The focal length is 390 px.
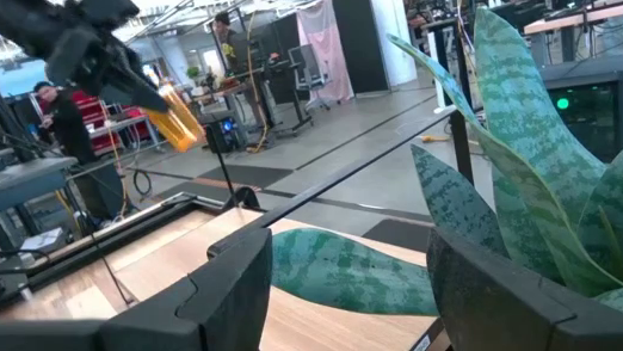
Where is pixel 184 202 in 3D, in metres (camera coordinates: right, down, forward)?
(-0.281, 0.060, 0.846)

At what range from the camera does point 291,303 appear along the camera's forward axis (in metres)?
0.367

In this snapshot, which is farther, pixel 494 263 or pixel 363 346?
pixel 363 346

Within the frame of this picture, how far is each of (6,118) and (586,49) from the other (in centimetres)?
338.1

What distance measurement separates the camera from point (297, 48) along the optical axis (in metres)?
5.121

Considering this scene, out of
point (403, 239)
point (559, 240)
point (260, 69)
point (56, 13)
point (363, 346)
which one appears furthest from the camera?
point (260, 69)

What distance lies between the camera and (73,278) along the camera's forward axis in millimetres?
666

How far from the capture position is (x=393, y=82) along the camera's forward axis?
5467mm

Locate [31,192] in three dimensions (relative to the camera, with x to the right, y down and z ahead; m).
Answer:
(-0.763, 0.047, 1.035)

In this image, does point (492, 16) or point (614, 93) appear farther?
point (614, 93)

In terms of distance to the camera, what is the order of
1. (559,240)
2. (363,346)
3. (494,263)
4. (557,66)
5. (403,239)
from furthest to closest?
1. (557,66)
2. (403,239)
3. (363,346)
4. (559,240)
5. (494,263)

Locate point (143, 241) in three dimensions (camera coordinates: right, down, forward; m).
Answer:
(-0.327, 0.129, 0.742)

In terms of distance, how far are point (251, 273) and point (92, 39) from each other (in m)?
0.417

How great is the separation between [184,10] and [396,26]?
279.6 centimetres

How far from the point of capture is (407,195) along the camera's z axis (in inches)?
102.19

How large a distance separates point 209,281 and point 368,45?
5613 mm

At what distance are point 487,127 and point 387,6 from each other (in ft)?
18.017

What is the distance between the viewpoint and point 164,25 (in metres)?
4.863

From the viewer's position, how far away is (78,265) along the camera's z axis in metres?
0.697

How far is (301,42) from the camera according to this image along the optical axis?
5.248 metres

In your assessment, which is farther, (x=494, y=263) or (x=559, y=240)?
(x=559, y=240)

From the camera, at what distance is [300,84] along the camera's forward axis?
523.5 centimetres

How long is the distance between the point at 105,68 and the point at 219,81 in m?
4.806
